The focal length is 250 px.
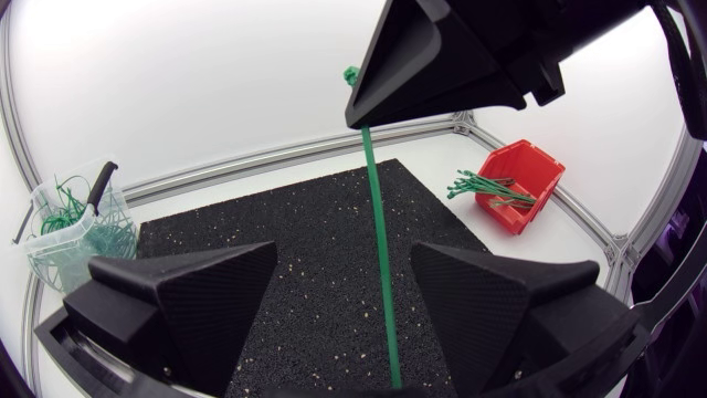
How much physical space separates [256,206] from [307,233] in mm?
120

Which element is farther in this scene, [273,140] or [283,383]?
[273,140]

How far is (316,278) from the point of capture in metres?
0.343

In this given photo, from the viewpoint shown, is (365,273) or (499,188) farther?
(499,188)

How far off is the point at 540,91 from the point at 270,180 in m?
0.516

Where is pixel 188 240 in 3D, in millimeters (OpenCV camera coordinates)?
(-273, 106, 372)

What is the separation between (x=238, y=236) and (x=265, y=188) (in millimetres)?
146

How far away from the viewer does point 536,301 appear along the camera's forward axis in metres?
0.040

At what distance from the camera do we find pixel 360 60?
21.84 inches

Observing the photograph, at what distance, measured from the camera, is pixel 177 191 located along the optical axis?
47.9cm

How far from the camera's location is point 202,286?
0.062 metres

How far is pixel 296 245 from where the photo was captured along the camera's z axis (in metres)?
0.388

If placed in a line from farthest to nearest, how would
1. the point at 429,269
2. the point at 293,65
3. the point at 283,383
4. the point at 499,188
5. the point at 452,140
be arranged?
1. the point at 452,140
2. the point at 293,65
3. the point at 499,188
4. the point at 283,383
5. the point at 429,269

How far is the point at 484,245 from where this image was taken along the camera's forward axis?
1.287 feet

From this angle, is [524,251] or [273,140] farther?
[273,140]

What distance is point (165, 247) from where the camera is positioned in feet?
1.158

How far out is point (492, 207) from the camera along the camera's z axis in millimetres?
418

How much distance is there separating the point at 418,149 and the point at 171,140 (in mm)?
629

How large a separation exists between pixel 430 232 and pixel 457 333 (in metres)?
0.372

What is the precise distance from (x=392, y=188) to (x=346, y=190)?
98 mm

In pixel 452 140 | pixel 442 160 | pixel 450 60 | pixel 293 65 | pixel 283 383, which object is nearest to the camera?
pixel 450 60

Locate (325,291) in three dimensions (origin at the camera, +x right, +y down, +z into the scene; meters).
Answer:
(-0.025, 0.155, 0.326)

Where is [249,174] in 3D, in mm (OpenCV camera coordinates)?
(-215, -14, 546)
